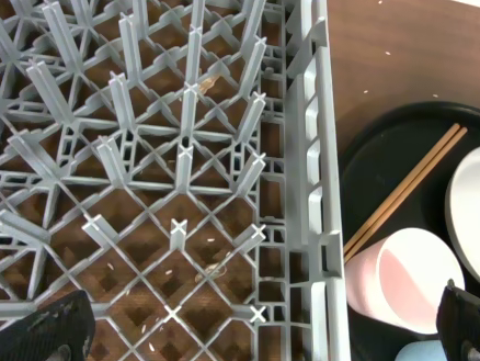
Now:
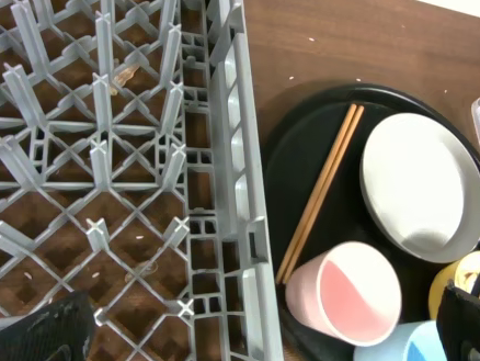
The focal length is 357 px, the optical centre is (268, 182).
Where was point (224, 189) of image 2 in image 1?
[295, 200]
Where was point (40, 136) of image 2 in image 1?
[129, 138]
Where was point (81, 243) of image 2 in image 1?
[158, 240]
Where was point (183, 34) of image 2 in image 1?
[265, 46]
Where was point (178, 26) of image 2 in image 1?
[263, 39]
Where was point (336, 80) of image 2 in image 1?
[413, 95]
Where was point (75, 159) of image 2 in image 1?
[158, 161]
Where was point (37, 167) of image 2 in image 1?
[126, 166]
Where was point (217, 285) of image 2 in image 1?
[282, 295]
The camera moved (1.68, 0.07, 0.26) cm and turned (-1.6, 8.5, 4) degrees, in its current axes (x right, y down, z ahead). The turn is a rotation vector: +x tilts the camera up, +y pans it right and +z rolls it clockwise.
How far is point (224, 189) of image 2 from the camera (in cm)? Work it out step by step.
Same point in image 1: (295, 200)
Lens distortion: small
Without the rotation = (295, 200) rotated by (1.6, -8.5, -4) degrees = (243, 190)
Parallax in x = 243 − 224 = 19 px
Pixels from centre = 243 − 268 = -25 px
Depth = (focal length × move right − pixels from centre × move ahead) ÷ parallax = (357 × 1.68 − (-25) × 0.26) ÷ 19 = (599.76 − (-6.5)) ÷ 19 = 606.26 ÷ 19 = 31.9 cm
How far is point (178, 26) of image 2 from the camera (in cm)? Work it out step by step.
Same point in image 1: (263, 39)
Lens distortion: small
Without the rotation = (263, 39) rotated by (1.6, -8.5, -4) degrees = (199, 28)
Parallax in x = 199 − 178 = 21 px
Pixels from centre = 199 − 268 = -69 px
Depth = (focal length × move right − pixels from centre × move ahead) ÷ parallax = (357 × 1.68 − (-69) × 0.26) ÷ 21 = (599.76 − (-17.94)) ÷ 21 = 617.7 ÷ 21 = 29.4 cm
